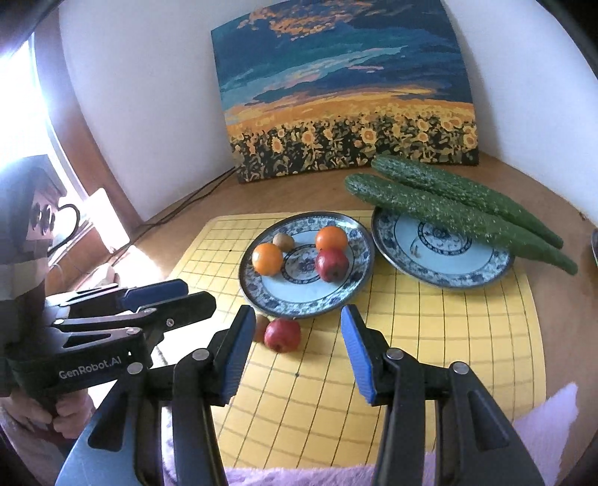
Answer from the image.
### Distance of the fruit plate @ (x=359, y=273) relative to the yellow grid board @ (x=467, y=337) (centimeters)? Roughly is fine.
12 centimeters

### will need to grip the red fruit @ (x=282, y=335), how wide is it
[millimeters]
30 millimeters

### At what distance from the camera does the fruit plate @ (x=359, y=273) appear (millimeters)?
217 millimeters

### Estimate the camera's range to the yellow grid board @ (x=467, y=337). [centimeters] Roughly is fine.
15 centimeters

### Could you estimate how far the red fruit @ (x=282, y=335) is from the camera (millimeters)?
170 millimeters

